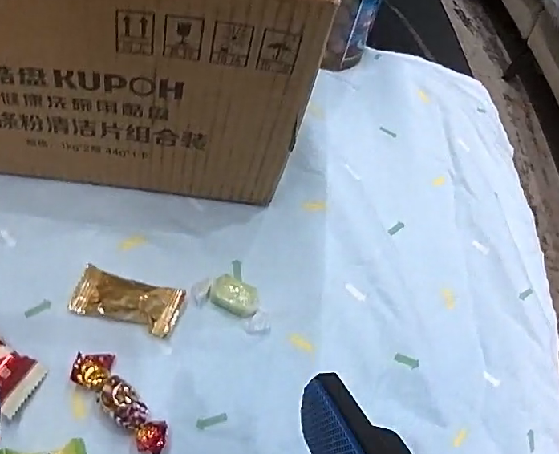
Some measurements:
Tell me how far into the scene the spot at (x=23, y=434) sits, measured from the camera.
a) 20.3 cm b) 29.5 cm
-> a
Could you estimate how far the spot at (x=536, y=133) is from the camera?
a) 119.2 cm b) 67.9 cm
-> a
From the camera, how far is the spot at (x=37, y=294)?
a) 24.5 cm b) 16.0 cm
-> a
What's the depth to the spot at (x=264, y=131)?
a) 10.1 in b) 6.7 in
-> a
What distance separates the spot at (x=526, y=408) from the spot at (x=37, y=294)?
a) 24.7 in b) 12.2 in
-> b
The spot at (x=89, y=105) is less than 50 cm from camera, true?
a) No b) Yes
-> b
